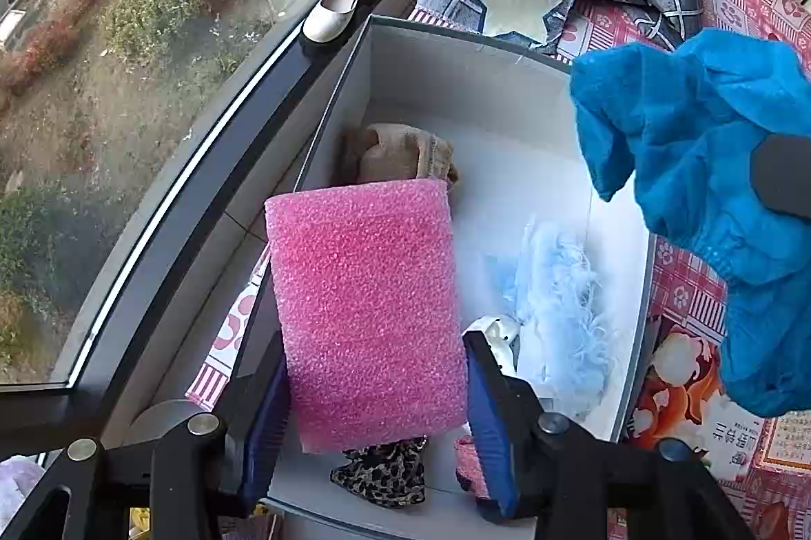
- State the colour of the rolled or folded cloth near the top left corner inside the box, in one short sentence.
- The cloth is tan.
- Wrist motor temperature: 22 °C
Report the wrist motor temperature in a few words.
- 22 °C
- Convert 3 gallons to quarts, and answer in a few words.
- 12 quarts
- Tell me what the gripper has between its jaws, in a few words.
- A pink foam block
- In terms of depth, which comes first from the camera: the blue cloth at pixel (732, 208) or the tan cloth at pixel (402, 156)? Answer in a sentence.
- Pretty sure it's the blue cloth.
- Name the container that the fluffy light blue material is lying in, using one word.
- Box
